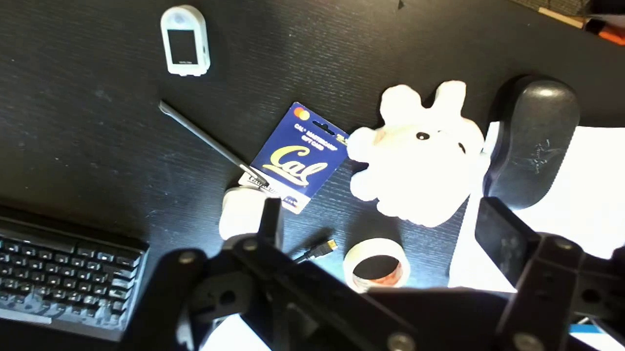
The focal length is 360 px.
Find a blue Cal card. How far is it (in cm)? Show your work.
Pixel: (302, 154)
Endpoints: (269, 137), (327, 178)
Apparent span = sqrt((327 - 269)^2 + (178 - 137)^2) = 71 px
True span ≈ 9.1 cm
Distance = focal length * true span / apparent span = 360 * 9.1 / 71 = 46.1 cm
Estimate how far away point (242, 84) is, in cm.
39.4
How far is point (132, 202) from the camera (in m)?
0.46
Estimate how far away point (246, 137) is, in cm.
42.7
